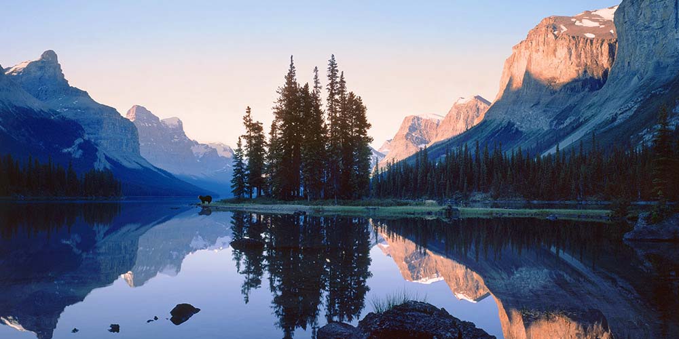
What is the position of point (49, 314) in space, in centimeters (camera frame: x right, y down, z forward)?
(-929, 465, 1482)

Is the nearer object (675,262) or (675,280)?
(675,280)

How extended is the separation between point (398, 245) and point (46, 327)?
78.8 feet

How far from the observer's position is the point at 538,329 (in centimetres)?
1405

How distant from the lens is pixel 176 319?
14219mm

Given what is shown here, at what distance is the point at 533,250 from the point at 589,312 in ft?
53.0

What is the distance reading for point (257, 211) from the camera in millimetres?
76500

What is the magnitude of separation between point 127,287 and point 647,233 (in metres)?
43.8

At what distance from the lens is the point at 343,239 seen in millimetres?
35625

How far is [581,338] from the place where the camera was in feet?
43.4

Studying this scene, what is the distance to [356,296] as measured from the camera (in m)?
17.7

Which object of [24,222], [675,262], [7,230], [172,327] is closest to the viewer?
[172,327]

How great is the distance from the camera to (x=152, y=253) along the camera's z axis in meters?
30.4

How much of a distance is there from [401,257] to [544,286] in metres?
9.53

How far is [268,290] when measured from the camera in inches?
717

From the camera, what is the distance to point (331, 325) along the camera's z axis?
1263 centimetres

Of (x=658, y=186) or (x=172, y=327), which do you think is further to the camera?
(x=658, y=186)

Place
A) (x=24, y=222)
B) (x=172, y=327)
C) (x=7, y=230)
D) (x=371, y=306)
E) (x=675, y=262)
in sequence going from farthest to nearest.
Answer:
1. (x=24, y=222)
2. (x=7, y=230)
3. (x=675, y=262)
4. (x=371, y=306)
5. (x=172, y=327)

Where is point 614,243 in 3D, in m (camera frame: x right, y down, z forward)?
(22.80, 6.12, 38.34)

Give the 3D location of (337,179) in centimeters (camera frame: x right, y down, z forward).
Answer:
(-39, 163, 7669)

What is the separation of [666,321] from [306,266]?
14877 millimetres

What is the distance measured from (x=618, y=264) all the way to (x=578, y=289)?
9.52 metres

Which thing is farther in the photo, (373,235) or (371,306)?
(373,235)
